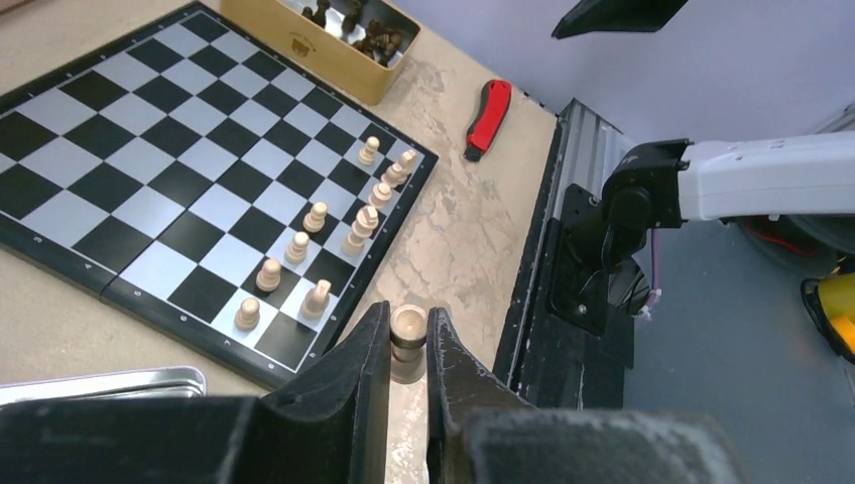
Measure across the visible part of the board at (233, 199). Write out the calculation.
Real span ≈ 28.3 cm
Edge pixels: (29, 84), (372, 277)
Apparent span = √((372 − 29)² + (277 − 84)²) = 394 px
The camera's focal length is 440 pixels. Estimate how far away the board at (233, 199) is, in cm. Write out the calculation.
Distance from the camera = focal length × real span ÷ apparent span = 440 × 28.3 ÷ 394 = 31.6 cm
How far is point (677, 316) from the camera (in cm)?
52.3
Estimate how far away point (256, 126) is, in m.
0.379
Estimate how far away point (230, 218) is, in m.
0.326
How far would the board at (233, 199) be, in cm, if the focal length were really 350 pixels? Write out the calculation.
Distance from the camera = focal length × real span ÷ apparent span = 350 × 28.3 ÷ 394 = 25.1 cm
